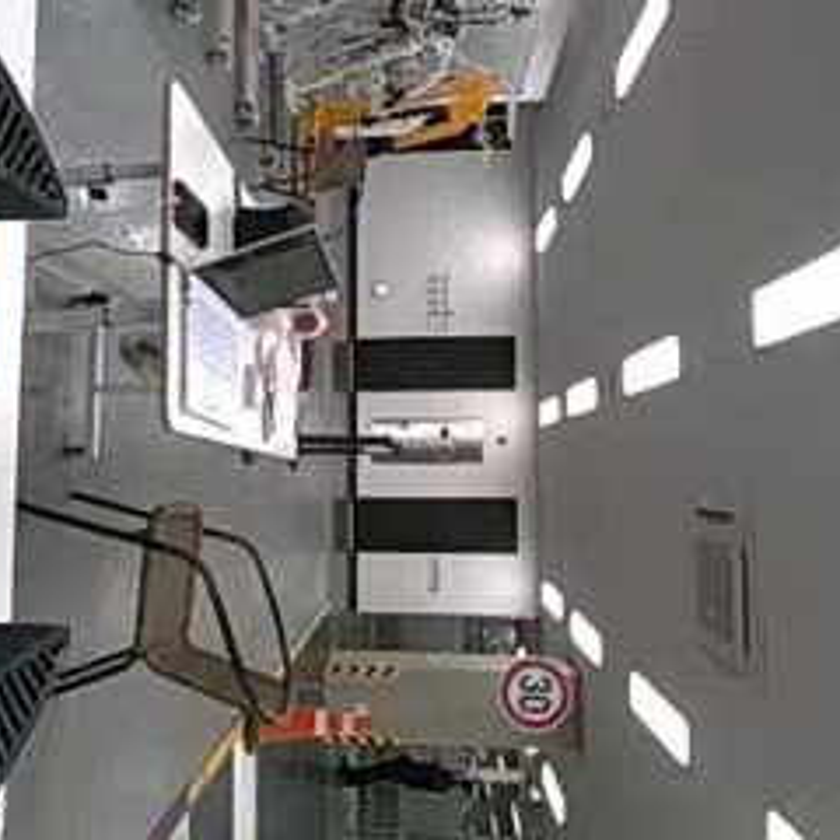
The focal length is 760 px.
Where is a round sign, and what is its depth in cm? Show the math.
Location: (537, 691)
Opposite edges: (537, 659), (537, 733)
Size in pixels = 733 - 659 = 74 px
True size ~ 46.4 cm
Distance from the camera = focal length * true size / size in pixels = 760 * 46.4 / 74 = 476.5 cm
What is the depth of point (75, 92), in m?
2.441
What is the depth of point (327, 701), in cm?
793.2
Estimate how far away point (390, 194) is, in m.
8.992
